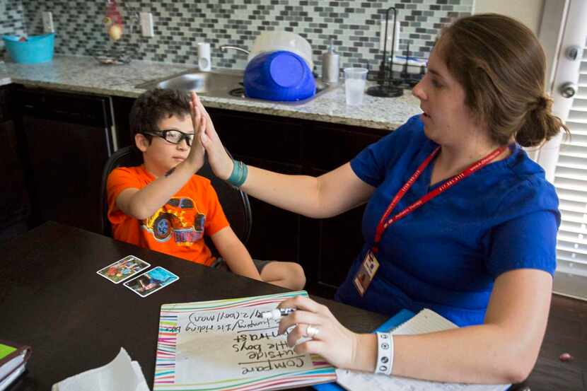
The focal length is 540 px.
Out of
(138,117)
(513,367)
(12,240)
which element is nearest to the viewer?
(513,367)

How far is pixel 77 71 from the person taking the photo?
2898 millimetres

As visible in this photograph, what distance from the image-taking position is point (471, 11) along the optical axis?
7.93 ft

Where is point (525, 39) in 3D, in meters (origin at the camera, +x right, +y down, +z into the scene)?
(0.46, -0.31, 1.07)

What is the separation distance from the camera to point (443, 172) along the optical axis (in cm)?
125

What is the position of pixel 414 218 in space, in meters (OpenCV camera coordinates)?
(0.27, 0.05, 1.21)

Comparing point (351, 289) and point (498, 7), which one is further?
point (498, 7)

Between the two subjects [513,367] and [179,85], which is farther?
[179,85]

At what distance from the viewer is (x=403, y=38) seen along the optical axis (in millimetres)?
2566

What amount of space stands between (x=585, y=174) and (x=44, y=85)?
8.44 ft

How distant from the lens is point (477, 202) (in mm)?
1138

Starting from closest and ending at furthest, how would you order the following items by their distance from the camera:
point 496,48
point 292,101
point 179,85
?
point 496,48, point 292,101, point 179,85

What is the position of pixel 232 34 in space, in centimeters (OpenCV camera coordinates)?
(-33, -88, 293)

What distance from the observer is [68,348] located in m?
0.96

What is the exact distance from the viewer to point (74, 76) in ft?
9.04

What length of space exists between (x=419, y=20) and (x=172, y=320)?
1991mm

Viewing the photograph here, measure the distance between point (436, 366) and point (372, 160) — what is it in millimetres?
688

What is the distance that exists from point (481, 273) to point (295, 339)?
1.61 feet

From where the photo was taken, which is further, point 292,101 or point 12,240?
point 292,101

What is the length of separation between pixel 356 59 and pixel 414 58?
0.30 meters

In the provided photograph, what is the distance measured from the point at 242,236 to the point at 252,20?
1577 mm

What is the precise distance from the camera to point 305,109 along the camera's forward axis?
7.18 feet

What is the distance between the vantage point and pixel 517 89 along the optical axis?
108 centimetres
